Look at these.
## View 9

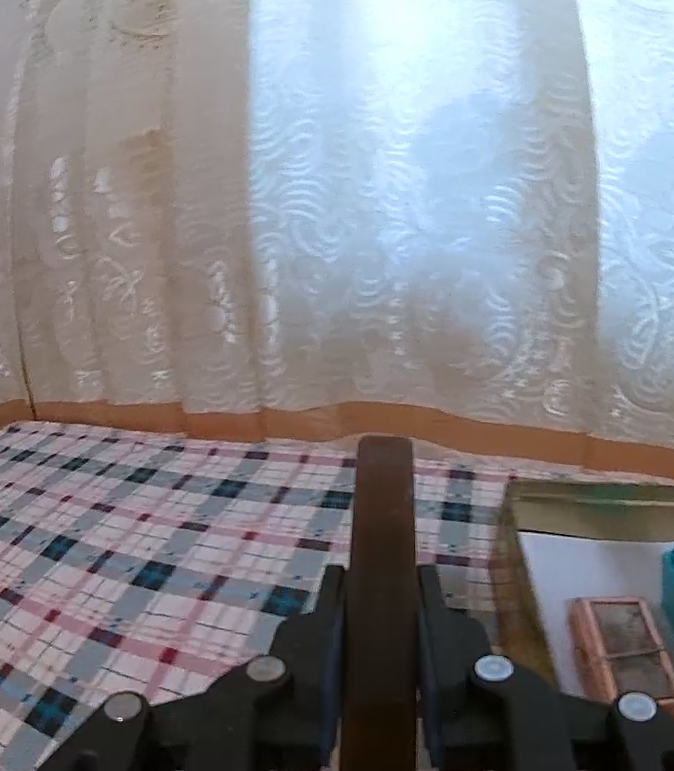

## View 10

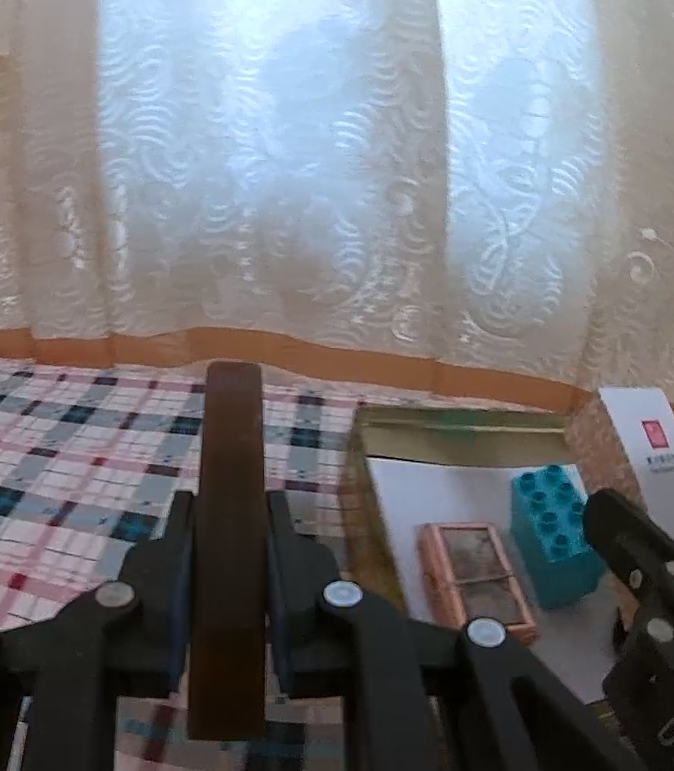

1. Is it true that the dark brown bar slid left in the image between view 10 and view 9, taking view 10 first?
No
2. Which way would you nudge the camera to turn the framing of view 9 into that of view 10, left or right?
Right
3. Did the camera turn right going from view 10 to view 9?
No
